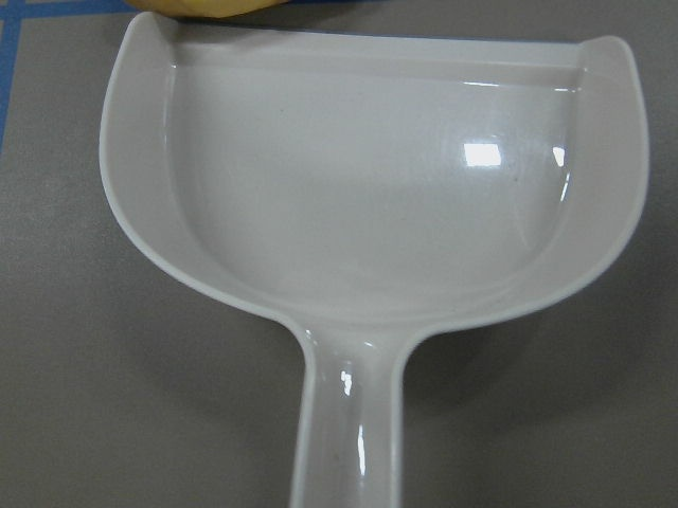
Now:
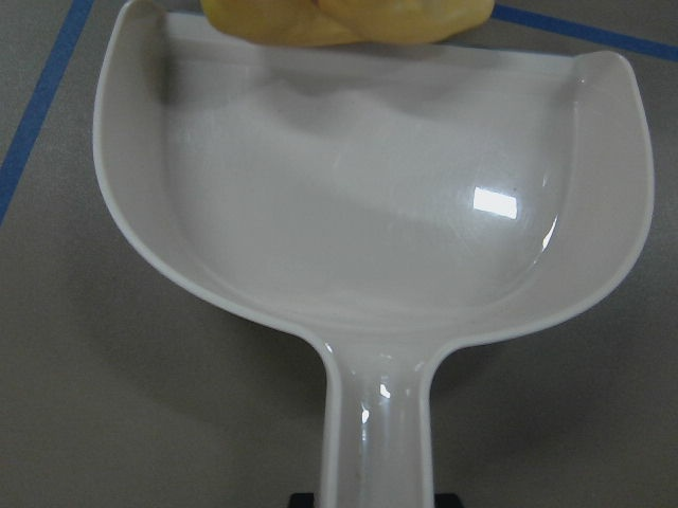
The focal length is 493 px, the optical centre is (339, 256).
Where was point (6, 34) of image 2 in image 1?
out of view
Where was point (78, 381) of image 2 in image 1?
[78, 451]
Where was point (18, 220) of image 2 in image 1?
out of view
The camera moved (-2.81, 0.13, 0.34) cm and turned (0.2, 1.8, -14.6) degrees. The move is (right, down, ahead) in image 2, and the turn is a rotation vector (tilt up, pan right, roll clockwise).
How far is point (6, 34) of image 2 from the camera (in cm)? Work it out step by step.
Same point in image 1: out of view, so can't triangulate
Depth ≈ 24.0 cm
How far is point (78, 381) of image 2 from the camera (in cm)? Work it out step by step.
Same point in image 1: (78, 451)
Lens distortion: small
With the camera's turn undone = (78, 451) rotated by (-0.2, -1.8, 14.6) degrees = (16, 381)
Parallax in x = 16 − 78 = -62 px
Pixels from centre = 16 − 339 = -323 px
Depth = (focal length × move right − pixels from centre × move ahead) / parallax = (493 × (-2.81) − (-323) × 0.34) / (-62) = (-1385.33 − (-109.82)) / (-62) = -1275.51 / (-62) = 20.6 cm
